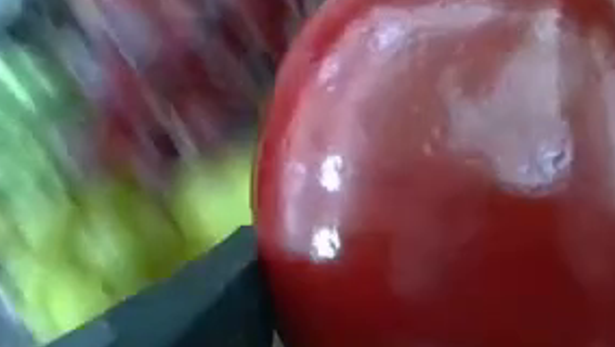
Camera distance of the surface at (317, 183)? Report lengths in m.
0.088m.
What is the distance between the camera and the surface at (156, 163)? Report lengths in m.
0.235m.
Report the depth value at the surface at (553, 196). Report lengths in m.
0.079m.
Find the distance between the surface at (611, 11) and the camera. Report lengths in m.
0.082m.
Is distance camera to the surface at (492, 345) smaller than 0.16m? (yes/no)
Yes.
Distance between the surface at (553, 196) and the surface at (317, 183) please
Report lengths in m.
0.029m.
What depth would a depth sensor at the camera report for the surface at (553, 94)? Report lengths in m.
0.079m.
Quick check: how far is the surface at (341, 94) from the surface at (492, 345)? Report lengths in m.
0.036m.
